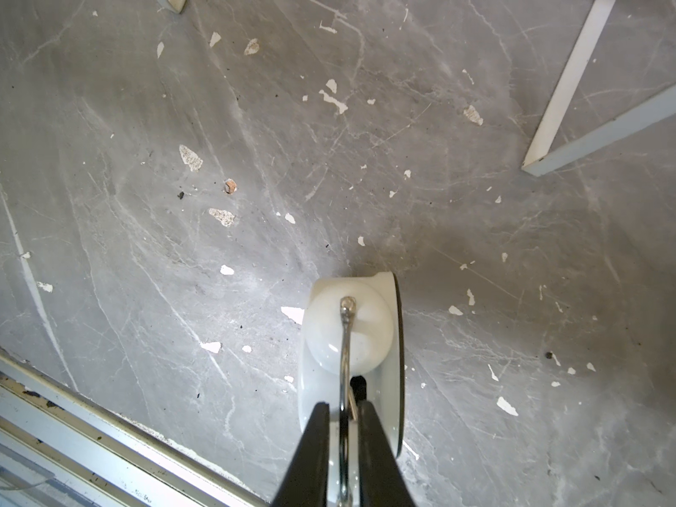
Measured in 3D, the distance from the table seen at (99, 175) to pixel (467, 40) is 28.7 centimeters.
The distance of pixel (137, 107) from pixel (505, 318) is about 30.6 centimeters.
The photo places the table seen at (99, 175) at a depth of 21.8 centimeters.
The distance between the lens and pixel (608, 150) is 19.4 centimeters.
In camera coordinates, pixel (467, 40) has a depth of 20.1 centimeters.
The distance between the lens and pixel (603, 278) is 19.4 centimeters.
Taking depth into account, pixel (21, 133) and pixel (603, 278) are 44.2 centimeters apart.
